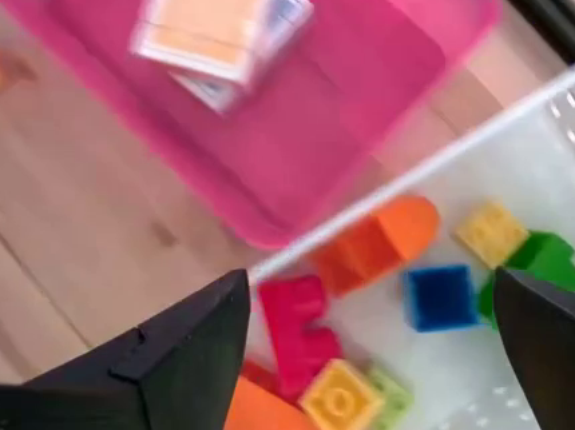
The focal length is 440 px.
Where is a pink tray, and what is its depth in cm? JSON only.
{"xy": [266, 160], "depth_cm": 28.4}
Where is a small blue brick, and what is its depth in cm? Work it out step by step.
Position in the image: (439, 286)
Endpoints: (405, 303), (473, 294)
Span in pixels = sqrt((473 - 405)**2 + (303 - 294)**2) = 69 px
Real span ~ 4.0 cm
Distance = focal length * real span / span in pixels = 440 * 4.0 / 69 = 25.5 cm
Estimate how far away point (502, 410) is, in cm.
25.6
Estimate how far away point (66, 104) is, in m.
0.285
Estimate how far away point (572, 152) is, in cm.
28.5
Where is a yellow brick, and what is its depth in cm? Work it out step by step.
Position in the image: (340, 401)
Endpoints: (315, 378), (366, 429)
Span in pixels = sqrt((366 - 315)**2 + (429 - 378)**2) = 72 px
Real span ~ 4.0 cm
Distance = focal length * real span / span in pixels = 440 * 4.0 / 72 = 24.4 cm
